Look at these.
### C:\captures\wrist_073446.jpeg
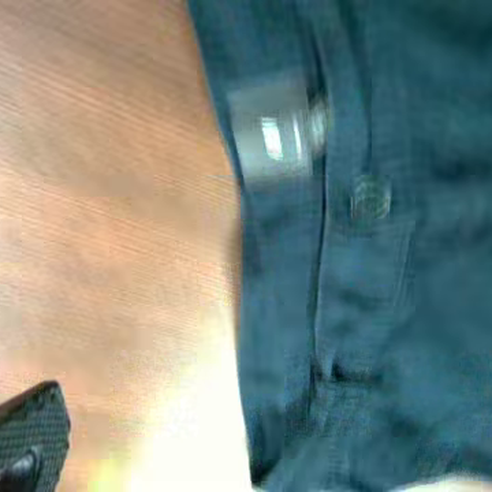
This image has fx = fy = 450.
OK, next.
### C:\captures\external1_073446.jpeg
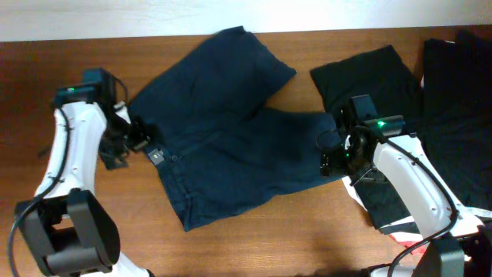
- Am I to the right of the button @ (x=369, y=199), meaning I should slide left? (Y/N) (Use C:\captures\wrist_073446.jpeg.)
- N
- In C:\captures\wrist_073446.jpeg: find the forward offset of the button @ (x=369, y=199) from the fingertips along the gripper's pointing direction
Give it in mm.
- Approx. 125 mm.
